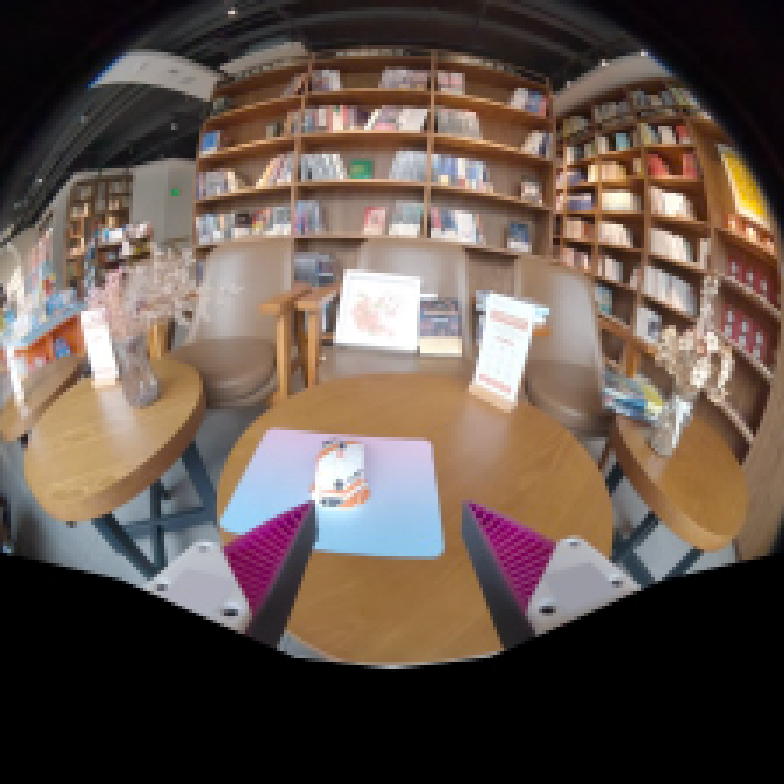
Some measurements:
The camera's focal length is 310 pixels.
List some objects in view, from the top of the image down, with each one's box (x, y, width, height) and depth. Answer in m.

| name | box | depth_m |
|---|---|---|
| book | [350, 158, 24, 20] | 1.679 |
| book | [360, 206, 25, 28] | 1.890 |
| book | [508, 220, 24, 32] | 1.799 |
| brown leather chair | [168, 238, 140, 172] | 1.049 |
| brown leather chair | [294, 238, 182, 147] | 1.114 |
| brown leather chair | [514, 256, 98, 182] | 1.095 |
| framed picture | [336, 270, 84, 84] | 1.081 |
| white sign stand | [469, 294, 67, 119] | 0.539 |
| book | [420, 298, 42, 59] | 1.070 |
| round wooden side table | [217, 374, 395, 291] | 0.242 |
| pink blue mouse pad | [220, 427, 224, 133] | 0.351 |

